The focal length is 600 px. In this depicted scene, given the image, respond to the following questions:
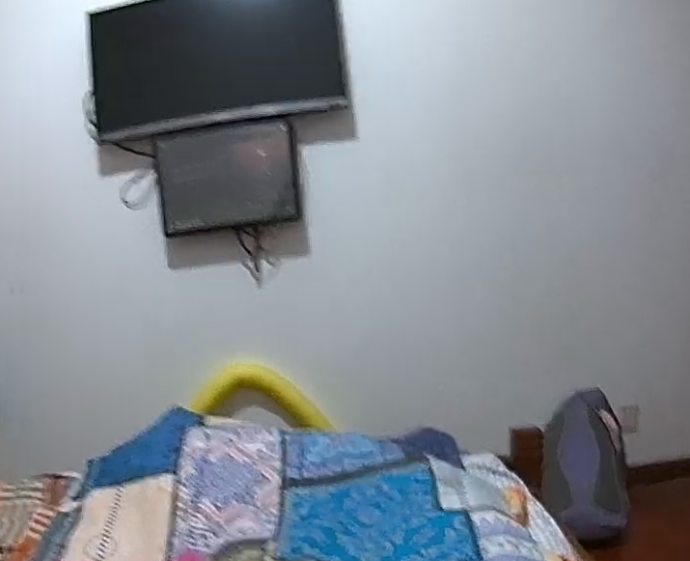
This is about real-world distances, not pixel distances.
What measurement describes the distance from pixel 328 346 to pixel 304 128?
658mm

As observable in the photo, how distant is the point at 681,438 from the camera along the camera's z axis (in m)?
1.885

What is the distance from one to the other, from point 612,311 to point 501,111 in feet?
2.387

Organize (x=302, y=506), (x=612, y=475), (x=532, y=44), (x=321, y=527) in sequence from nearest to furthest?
(x=321, y=527) → (x=302, y=506) → (x=612, y=475) → (x=532, y=44)

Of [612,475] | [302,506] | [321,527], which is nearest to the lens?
[321,527]

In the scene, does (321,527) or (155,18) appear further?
(155,18)

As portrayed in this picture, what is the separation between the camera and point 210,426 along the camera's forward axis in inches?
40.50

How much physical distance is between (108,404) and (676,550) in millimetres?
1812

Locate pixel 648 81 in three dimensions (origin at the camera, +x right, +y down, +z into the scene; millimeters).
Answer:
(1020, -738, 1789)

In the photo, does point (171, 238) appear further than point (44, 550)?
Yes

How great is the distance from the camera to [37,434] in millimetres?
1739

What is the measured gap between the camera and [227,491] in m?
0.854

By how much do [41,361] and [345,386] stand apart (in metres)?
0.977

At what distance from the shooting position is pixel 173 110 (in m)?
1.647

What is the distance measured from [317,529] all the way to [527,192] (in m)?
1.378

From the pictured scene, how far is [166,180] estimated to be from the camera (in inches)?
65.07

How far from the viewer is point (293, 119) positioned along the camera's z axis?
1.735 m

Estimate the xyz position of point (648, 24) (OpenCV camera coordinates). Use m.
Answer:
(1.048, -0.964, 1.777)

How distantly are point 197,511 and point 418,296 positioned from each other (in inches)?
43.67

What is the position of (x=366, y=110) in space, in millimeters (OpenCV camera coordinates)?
(66, -515, 1747)

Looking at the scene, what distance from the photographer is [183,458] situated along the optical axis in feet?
3.034

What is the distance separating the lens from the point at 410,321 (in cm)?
179.3

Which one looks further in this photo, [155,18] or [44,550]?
[155,18]
